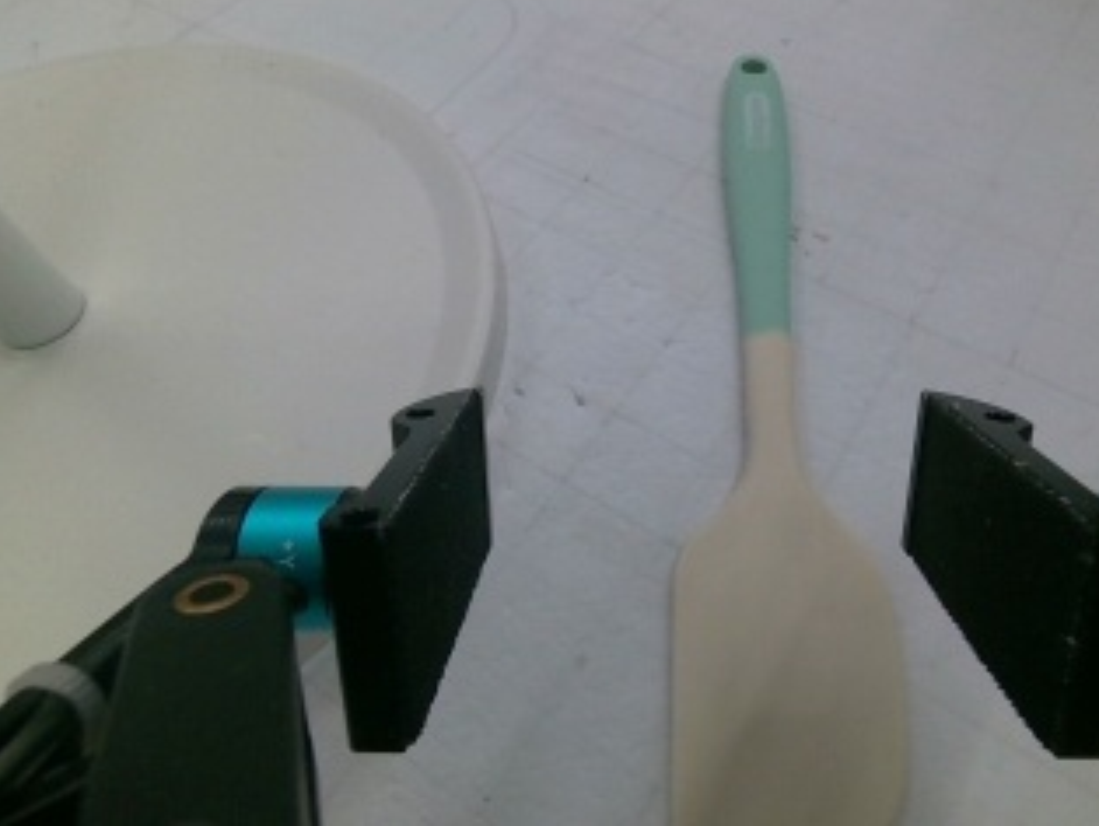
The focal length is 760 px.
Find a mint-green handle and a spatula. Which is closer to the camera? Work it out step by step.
Mint-green handle: pixel (757, 152), depth ≈ 20.7 cm
Spatula: pixel (789, 659), depth ≈ 13.9 cm
Depths: 13.9 < 20.7
Closer: spatula
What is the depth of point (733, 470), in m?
0.161
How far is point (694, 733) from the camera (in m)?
0.133
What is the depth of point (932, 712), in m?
0.135
